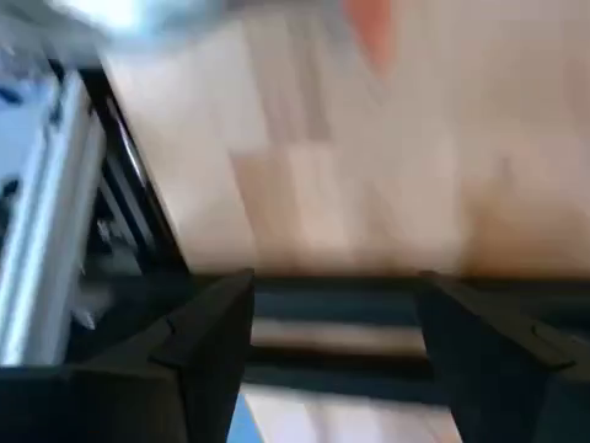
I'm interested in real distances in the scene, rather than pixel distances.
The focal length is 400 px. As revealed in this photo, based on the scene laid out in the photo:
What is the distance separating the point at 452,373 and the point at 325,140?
0.094 meters

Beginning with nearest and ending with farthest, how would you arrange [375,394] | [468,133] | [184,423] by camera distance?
[184,423] → [468,133] → [375,394]

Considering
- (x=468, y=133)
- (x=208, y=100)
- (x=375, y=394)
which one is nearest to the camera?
(x=468, y=133)

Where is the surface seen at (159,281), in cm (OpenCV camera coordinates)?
(-6.8, 3.0, 20.1)

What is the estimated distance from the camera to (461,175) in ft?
0.469

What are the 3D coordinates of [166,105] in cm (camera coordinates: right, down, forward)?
(-5.2, -4.7, 16.2)

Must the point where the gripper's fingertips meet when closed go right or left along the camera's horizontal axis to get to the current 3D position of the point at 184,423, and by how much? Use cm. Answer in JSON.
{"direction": "left", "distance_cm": 3.0}

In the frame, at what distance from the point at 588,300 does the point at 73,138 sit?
208mm

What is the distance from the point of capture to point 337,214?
6.55 inches

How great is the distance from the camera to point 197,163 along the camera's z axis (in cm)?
17.3

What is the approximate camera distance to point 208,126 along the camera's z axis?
16.2 centimetres

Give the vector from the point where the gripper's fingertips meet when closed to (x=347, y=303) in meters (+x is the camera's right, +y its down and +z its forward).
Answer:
(0.010, 0.017, 0.063)

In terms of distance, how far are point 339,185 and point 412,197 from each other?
0.094 ft

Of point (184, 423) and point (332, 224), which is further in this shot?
point (332, 224)

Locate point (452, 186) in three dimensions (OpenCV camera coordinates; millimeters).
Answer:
(58, -13, 146)

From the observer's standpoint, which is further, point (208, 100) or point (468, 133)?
point (208, 100)

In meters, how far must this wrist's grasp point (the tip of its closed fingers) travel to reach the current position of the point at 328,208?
0.062

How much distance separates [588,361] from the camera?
0.059 meters

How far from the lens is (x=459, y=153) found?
0.139 m

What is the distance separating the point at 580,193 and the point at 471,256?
0.044 meters

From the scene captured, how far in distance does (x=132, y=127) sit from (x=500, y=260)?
163 millimetres

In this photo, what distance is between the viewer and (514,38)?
116 mm

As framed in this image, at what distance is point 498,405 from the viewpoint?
7.0cm

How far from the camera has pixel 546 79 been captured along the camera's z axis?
0.119 meters

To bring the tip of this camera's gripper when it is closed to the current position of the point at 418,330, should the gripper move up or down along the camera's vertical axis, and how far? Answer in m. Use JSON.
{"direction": "down", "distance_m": 0.028}

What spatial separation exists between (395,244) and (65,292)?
0.438 feet
